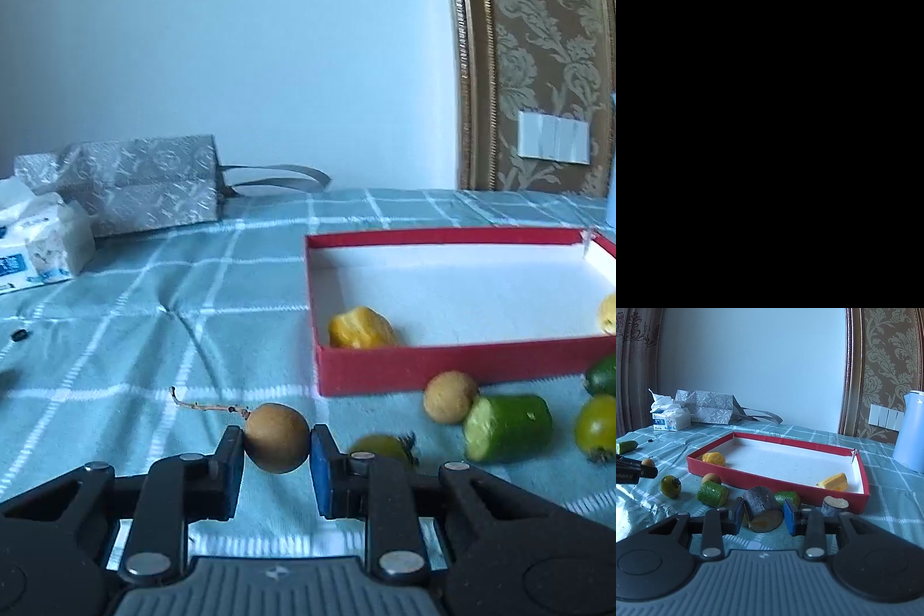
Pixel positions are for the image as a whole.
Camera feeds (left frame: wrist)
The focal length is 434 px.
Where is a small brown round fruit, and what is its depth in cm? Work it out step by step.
Location: (275, 437)
Endpoints: (277, 403), (277, 473)
Size in pixels = 473 - 403 = 70 px
Real size ≈ 2.4 cm
Depth = focal length * real size / size in pixels = 434 * 2.4 / 70 = 14.9 cm
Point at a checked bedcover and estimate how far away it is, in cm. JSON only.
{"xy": [119, 353], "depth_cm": 31.1}
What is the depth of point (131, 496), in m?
0.089
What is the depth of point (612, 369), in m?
0.206
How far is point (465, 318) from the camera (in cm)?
30.7
